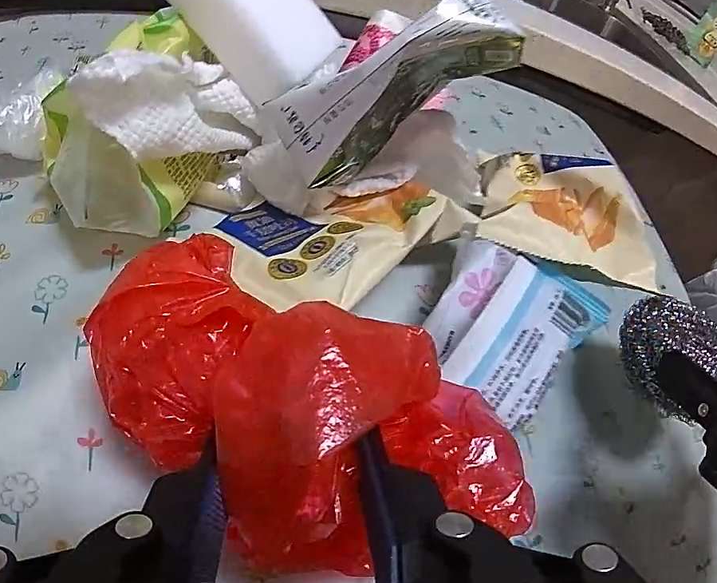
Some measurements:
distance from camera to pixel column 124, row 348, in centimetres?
12.3 centimetres from the camera.
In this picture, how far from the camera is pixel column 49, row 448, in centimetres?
15.6 centimetres.
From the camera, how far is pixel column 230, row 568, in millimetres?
Maybe 152 millimetres.
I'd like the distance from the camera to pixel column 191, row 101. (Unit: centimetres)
It's 19.2 centimetres away.
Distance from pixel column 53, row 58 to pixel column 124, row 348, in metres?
Close to 0.339 metres.
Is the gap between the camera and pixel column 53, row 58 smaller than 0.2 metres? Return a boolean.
false
